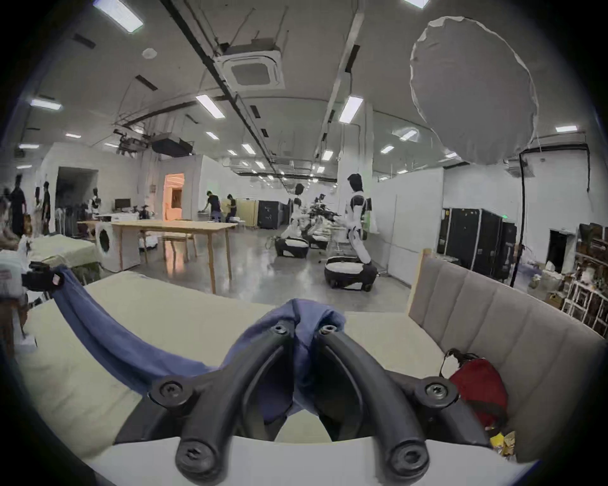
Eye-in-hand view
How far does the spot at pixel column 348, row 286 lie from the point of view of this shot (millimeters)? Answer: 2260
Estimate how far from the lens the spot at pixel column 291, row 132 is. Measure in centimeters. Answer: 782.5
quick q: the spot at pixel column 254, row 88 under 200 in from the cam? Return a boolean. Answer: true
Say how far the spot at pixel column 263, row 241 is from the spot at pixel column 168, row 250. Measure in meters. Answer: 2.811
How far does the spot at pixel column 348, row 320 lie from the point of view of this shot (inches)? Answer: 31.9
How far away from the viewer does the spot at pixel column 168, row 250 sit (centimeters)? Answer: 320.9
